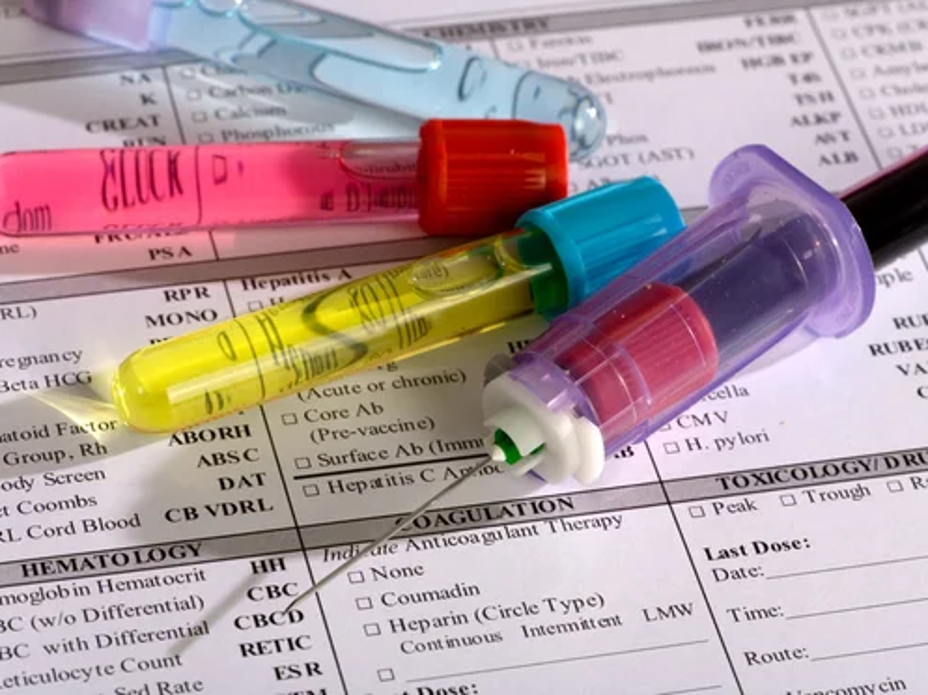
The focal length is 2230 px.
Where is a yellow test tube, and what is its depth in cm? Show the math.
Pixel: (398, 312)
Edge pixels: (118, 408), (678, 212)
Size in pixels = sqrt((678 - 118)**2 + (408 - 212)**2) = 593 px
Physical size ~ 8.0 cm
Distance from the camera = focal length * physical size / size in pixels = 2230 * 8.0 / 593 = 30.1 cm
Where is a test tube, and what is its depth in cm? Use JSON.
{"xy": [284, 182], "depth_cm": 31.2}
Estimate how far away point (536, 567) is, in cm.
28.8
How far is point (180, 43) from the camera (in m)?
0.335
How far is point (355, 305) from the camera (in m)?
0.298
